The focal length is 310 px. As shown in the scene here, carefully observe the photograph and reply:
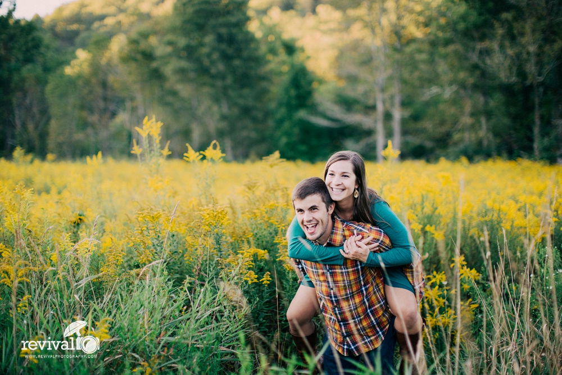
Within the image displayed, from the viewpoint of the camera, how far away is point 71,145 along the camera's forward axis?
24.6 metres

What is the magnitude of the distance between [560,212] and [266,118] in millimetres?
25400

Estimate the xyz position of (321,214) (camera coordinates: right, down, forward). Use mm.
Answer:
(300, 198, 2289)

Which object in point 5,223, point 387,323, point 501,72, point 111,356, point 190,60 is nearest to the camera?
point 111,356

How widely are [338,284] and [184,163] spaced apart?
464 inches

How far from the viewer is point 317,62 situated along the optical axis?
33375 millimetres

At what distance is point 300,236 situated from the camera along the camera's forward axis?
2.38 meters

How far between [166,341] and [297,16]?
142ft

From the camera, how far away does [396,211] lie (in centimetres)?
364

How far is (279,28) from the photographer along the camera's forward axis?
3259cm

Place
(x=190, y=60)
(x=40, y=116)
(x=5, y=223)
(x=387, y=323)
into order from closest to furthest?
(x=387, y=323) → (x=5, y=223) → (x=40, y=116) → (x=190, y=60)

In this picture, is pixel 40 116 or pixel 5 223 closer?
pixel 5 223

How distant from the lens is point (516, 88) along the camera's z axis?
13969 mm

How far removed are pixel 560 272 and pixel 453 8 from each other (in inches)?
605

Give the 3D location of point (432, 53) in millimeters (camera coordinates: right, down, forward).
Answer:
(8738, -7749, 17953)

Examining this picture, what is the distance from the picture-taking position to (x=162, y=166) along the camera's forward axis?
346 centimetres

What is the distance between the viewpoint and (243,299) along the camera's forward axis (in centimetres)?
213

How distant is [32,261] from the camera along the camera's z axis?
2.44 m

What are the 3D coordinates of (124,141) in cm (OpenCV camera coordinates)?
(-1528, -450, 3038)

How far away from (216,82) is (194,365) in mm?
23332

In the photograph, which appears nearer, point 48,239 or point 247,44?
point 48,239

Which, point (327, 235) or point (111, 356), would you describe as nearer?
point (111, 356)

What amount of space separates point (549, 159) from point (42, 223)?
1539 centimetres
